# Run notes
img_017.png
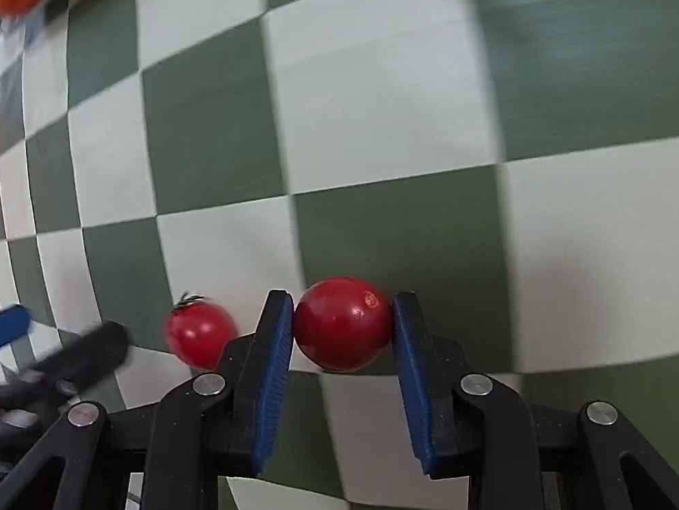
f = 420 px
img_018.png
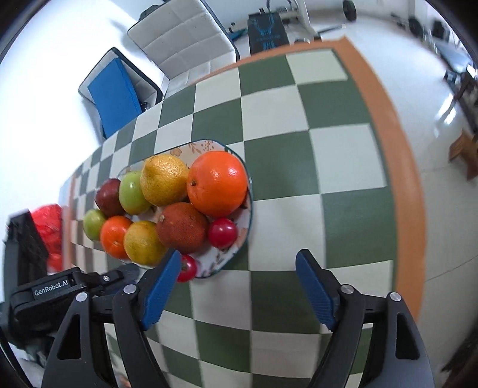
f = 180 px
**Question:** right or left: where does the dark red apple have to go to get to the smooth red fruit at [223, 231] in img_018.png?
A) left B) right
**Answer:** B)

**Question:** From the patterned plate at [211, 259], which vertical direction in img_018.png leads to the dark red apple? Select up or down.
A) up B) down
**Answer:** A)

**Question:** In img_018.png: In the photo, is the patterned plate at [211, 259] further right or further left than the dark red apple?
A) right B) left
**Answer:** A)

